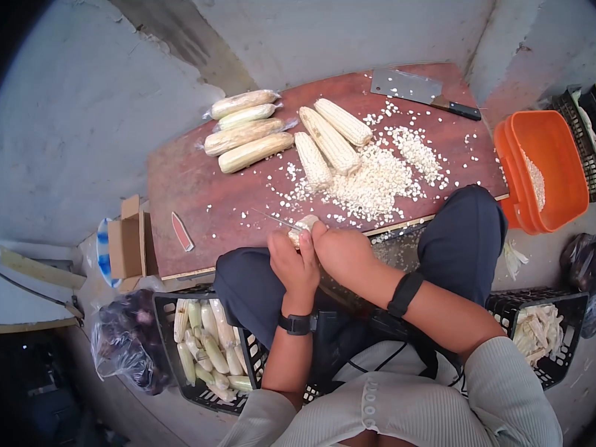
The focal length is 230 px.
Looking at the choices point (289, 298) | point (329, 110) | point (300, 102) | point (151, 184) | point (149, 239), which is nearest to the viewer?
point (289, 298)

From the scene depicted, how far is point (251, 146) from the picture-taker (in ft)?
1.55

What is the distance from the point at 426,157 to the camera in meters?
0.43

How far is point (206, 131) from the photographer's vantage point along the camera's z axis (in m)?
0.57

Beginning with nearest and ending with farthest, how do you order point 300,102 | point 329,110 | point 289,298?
1. point 289,298
2. point 329,110
3. point 300,102

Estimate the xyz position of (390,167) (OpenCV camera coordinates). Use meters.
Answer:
(0.193, -0.120, 0.443)

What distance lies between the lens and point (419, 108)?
1.431 feet

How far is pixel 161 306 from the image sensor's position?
67.0 cm

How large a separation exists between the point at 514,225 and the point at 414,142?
1.199 ft

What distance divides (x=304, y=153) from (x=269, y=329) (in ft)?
1.16

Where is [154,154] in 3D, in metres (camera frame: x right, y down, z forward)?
(-0.472, -0.221, 0.609)

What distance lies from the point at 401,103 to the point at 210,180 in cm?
50.5

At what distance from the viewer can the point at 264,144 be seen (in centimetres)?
47.1

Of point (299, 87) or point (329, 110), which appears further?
point (299, 87)

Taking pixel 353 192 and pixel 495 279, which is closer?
pixel 353 192

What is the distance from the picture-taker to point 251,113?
488mm

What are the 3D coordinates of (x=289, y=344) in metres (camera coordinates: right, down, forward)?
(-0.018, 0.208, 0.355)

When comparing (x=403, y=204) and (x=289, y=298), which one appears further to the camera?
(x=403, y=204)

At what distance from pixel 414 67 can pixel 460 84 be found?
135 millimetres

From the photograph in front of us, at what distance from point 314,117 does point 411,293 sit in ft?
1.27

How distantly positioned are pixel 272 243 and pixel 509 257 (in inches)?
33.60

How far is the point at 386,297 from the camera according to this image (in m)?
0.29

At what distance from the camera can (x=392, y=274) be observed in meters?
0.29
